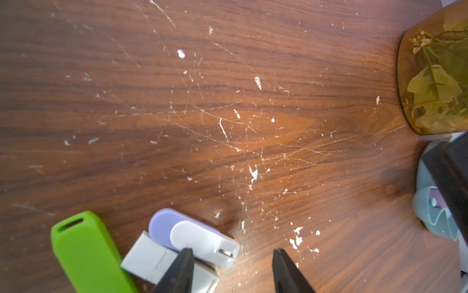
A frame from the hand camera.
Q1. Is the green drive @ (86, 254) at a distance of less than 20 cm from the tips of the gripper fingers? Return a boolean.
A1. true

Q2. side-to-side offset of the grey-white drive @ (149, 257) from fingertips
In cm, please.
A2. left: 4.7 cm

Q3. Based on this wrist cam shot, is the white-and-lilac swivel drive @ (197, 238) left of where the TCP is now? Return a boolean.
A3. true

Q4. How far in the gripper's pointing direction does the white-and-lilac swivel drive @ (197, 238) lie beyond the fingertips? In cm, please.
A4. approximately 0.5 cm

